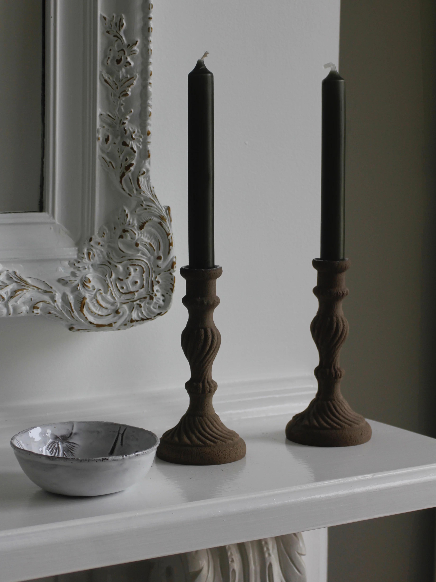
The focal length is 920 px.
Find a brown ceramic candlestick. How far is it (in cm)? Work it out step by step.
Pixel: (200, 387)
Edge pixels: (200, 270), (200, 464)
Apparent span = 464 - 270 = 194 px
Real span ≈ 17.4 cm
Distance from the camera = focal length × real span / apparent span = 920 × 17.4 / 194 = 82.5 cm
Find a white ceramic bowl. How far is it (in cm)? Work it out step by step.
Pixel: (85, 455)
Edge pixels: (15, 455), (154, 454)
Apparent span = √((154 - 15)² + (455 - 454)²) = 139 px
Real span ≈ 11.2 cm
Distance from the camera = focal length × real span / apparent span = 920 × 11.2 / 139 = 74.1 cm
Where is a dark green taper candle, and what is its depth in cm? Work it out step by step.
Pixel: (200, 166)
Edge pixels: (201, 268), (203, 55)
Apparent span = √((203 - 201)² + (268 - 55)²) = 213 px
Real span ≈ 18.8 cm
Distance from the camera = focal length × real span / apparent span = 920 × 18.8 / 213 = 81.2 cm
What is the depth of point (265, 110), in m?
1.01
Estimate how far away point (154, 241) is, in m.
0.90
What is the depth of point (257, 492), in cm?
75.6
